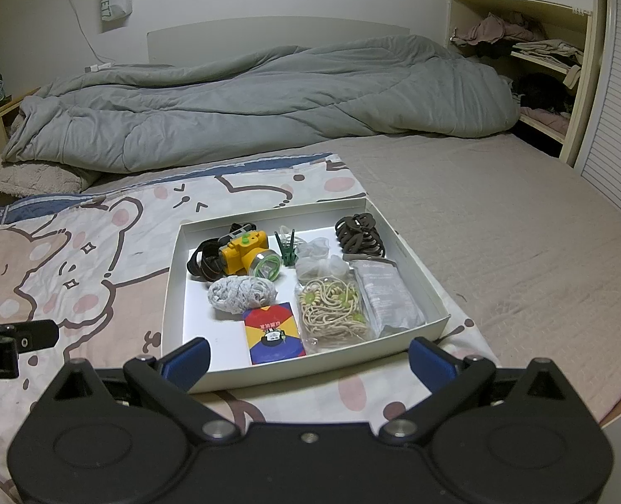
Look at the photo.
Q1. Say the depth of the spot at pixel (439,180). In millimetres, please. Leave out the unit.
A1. 698

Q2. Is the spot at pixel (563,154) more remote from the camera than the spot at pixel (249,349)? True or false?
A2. true

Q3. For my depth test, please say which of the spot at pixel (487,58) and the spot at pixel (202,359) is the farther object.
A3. spot at pixel (487,58)

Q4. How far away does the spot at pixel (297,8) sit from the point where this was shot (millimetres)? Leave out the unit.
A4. 1006

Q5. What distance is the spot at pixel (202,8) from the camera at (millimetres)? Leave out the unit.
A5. 908

